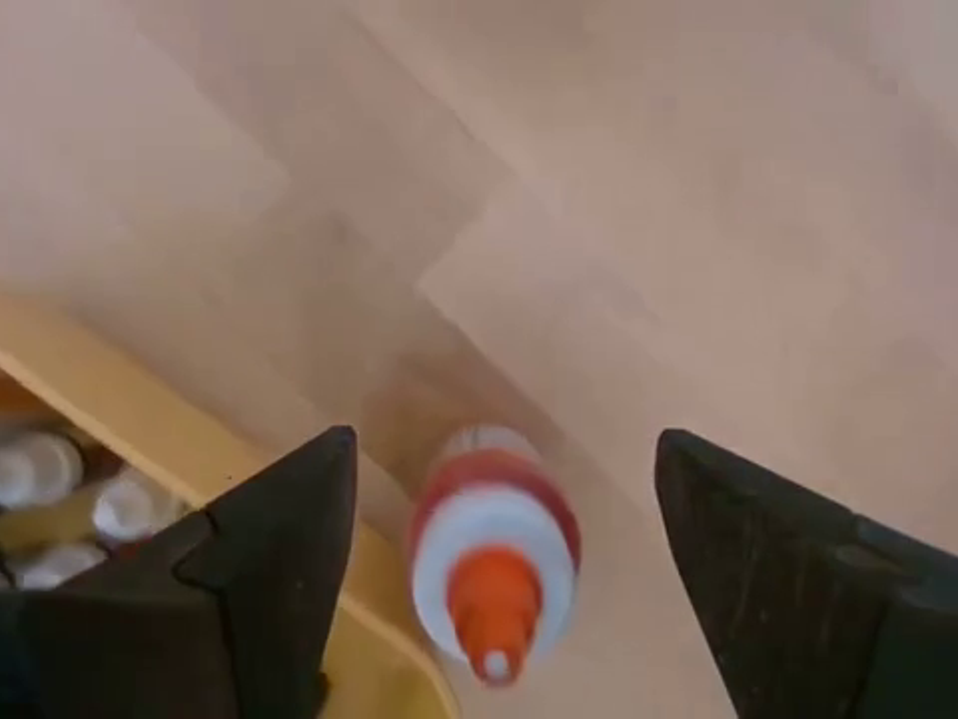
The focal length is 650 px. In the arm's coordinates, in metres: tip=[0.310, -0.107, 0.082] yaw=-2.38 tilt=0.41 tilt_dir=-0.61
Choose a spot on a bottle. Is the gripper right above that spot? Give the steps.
Bottle: at (491, 528)
Going straight down, the gripper lands at: (515, 458)
Error right in the image ≈ -0.005 m
Error up in the image ≈ -0.011 m
Image right, in the arm's axes = (cos(yaw), sin(yaw)) = (cos(-2.38), sin(-2.38)) = (-0.724, -0.690)
Image up, in the arm's axes = (-sin(yaw), cos(yaw)) = (0.690, -0.724)
Move = error right * image right + error up * image up = -0.005 * (-0.724, -0.690) + (-0.011) * (0.690, -0.724) = (-0.004, 0.011) m
Target = tip + move = (0.310, -0.107) + (-0.004, 0.011) = (0.306, -0.096) m
Distance to move = sqrt((-0.004)^2 + 0.011^2) = 0.012 m
Lined up (within 0.02 m)? 0.012 < 0.02, so yes
